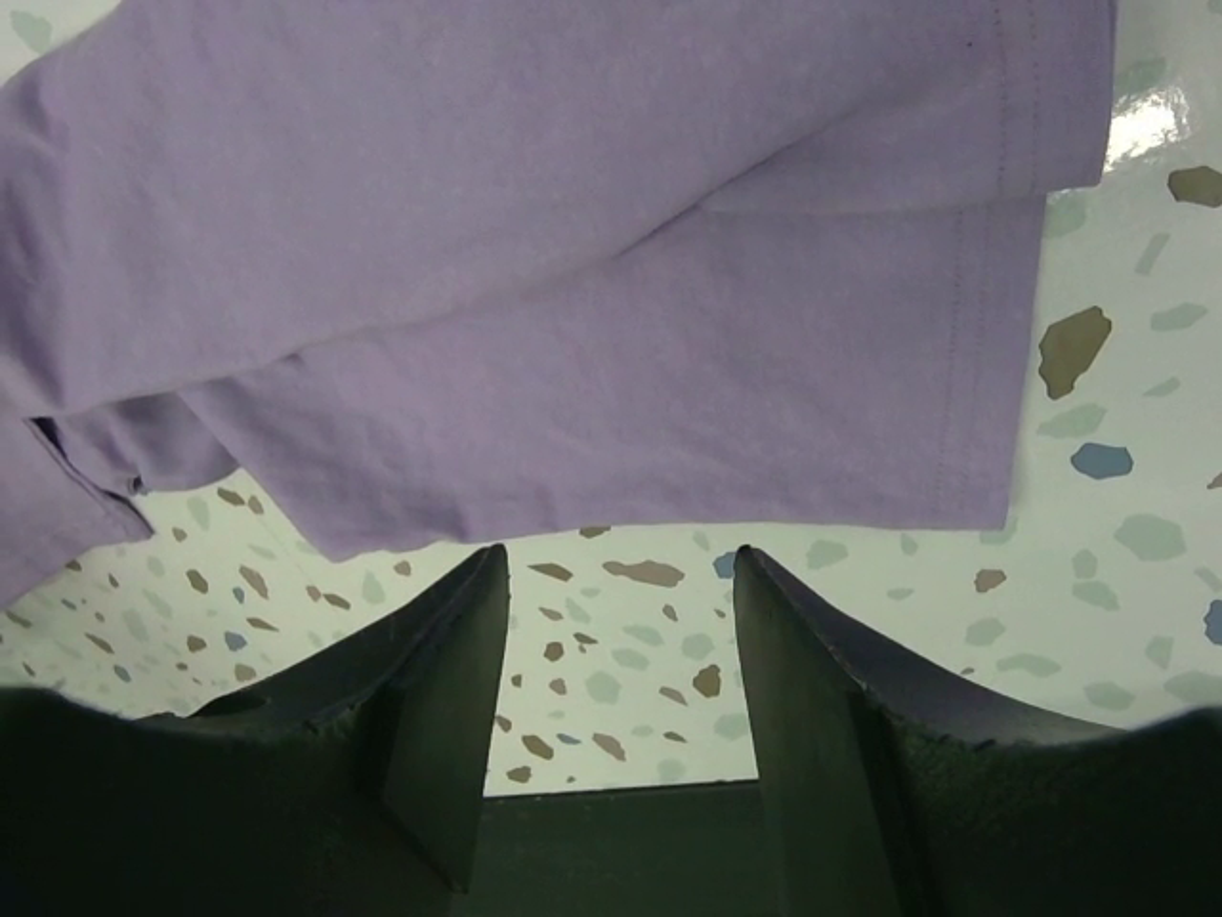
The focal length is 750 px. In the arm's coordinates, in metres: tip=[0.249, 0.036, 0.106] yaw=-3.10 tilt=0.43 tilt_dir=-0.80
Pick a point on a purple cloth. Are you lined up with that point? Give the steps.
Purple cloth: pixel (472, 268)
Spot straight below the gripper: (717, 364)
Error right in the picture ~ -0.079 m
Error up in the picture ~ 0.023 m
Picture right, in the arm's axes = (cos(yaw), sin(yaw)) = (cos(-3.10), sin(-3.10)) = (-0.999, -0.042)
Picture up, in the arm's axes = (-sin(yaw), cos(yaw)) = (0.042, -0.999)
Move = error right * picture right + error up * picture up = -0.079 * (-0.999, -0.042) + 0.023 * (0.042, -0.999) = (0.080, -0.020) m
Target = tip + move = (0.249, 0.036) + (0.080, -0.020) = (0.329, 0.016) m
Distance to move = sqrt(0.080**2 + (-0.020)**2) = 0.082 m
Lined up (within 0.02 m)? 0.082 >= 0.02, so no
